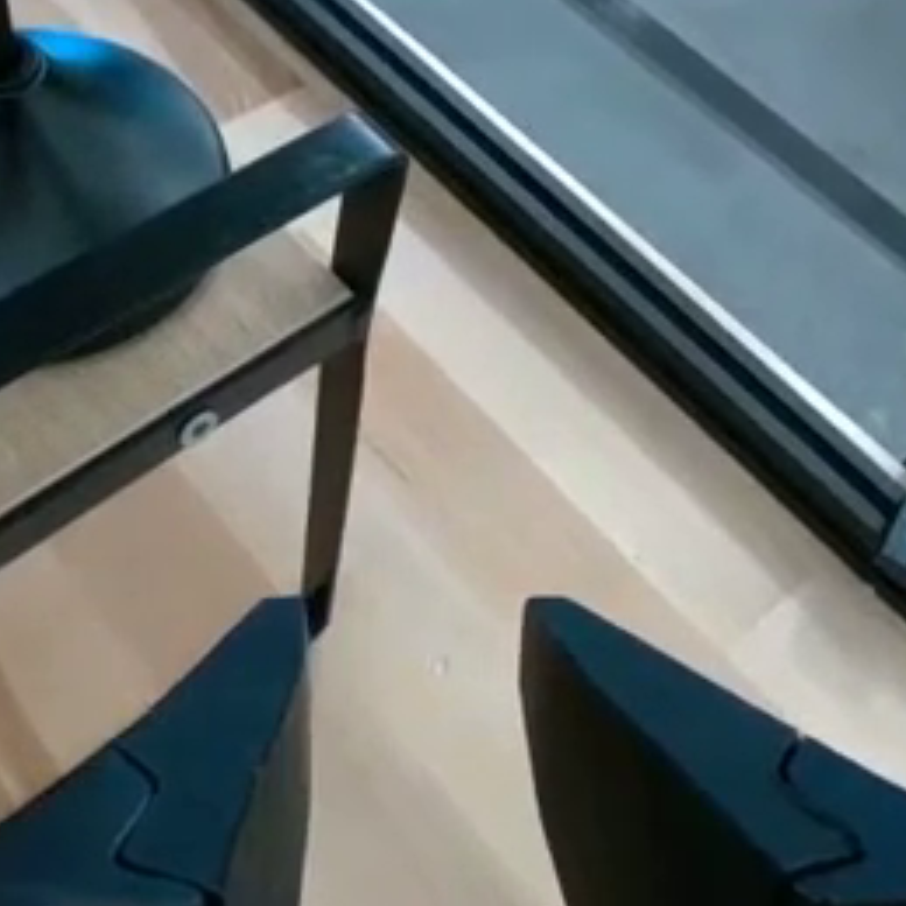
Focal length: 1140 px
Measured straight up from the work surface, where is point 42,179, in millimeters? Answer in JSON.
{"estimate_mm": 163}

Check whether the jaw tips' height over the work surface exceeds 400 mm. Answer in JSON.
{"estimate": false}

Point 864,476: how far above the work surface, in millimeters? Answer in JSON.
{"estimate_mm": 17}

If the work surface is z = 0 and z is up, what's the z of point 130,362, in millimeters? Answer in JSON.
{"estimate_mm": 147}

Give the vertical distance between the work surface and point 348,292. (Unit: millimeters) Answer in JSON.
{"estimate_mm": 146}

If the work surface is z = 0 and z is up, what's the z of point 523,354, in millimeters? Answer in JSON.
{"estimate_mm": 0}

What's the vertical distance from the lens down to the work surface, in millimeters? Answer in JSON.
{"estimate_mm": 293}

